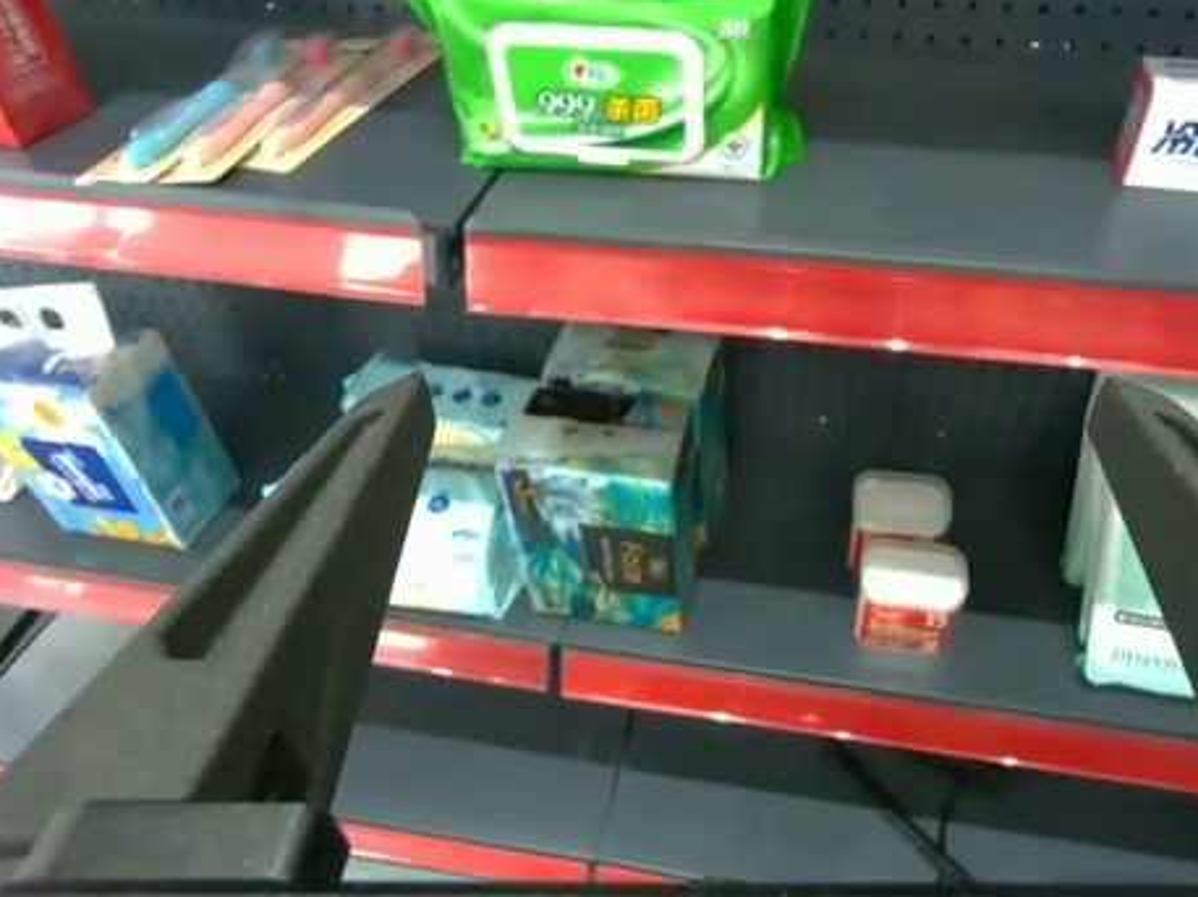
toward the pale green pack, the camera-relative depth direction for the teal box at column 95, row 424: closer
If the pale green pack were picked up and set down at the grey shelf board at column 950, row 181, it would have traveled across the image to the right.
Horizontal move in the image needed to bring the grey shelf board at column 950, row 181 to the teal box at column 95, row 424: left.
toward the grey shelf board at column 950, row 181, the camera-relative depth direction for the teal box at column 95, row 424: closer
